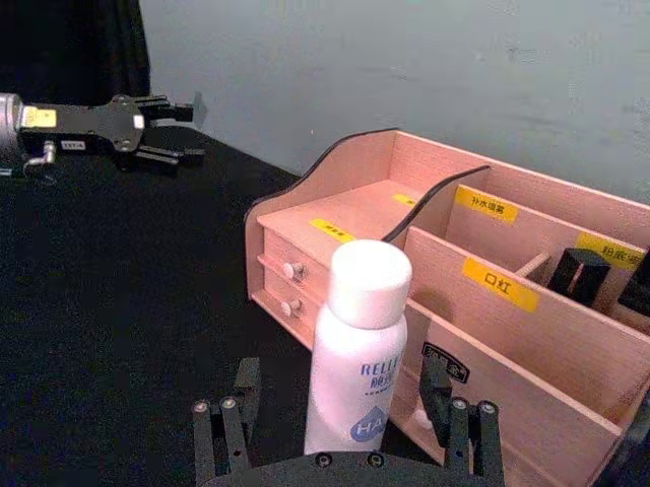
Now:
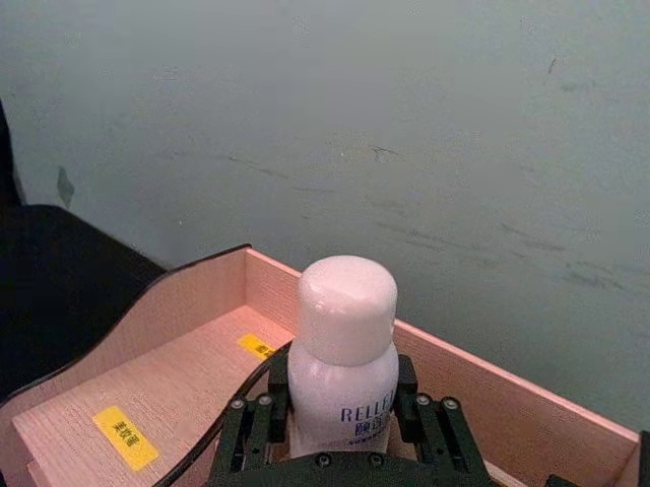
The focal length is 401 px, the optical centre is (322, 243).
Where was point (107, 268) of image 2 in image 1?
[246, 170]
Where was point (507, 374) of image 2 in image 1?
[621, 199]
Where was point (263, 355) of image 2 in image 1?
[412, 205]
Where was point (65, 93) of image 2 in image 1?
[211, 23]
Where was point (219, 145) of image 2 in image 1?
[361, 57]
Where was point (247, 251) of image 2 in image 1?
[397, 132]
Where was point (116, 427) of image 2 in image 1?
[326, 227]
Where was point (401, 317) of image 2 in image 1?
[515, 195]
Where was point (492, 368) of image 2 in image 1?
[609, 195]
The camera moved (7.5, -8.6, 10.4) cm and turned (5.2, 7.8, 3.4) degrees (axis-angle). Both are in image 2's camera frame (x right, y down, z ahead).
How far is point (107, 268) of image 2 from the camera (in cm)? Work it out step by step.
In image 1: (246, 170)
Lens distortion: small
Without the rotation = (246, 170) rotated by (-5.2, -7.8, -3.4) degrees = (186, 212)
Shift in x = 186 - 107 = 79 px
Pixels from centre = 186 - 322 = -136 px
Depth = (focal length * move right - pixels from centre * move ahead) / shift = (401 * 7.5 - (-136) * 10.4) / 79 = (3007.5 - (-1414.4)) / 79 = 4421.9 / 79 = 56.0 cm
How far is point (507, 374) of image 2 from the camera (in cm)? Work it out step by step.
In image 1: (621, 199)
Lens distortion: small
Without the rotation = (621, 199) rotated by (-5.2, -7.8, -3.4) degrees = (540, 223)
Shift in y = 223 - 374 = -151 px
Pixels from centre = 223 - 243 = -20 px
Depth = (focal length * move down - pixels from centre * move ahead) / shift = (401 * (-8.6) - (-20) * 10.4) / (-151) = (-3448.6 - (-208)) / (-151) = -3240.6 / (-151) = 21.5 cm
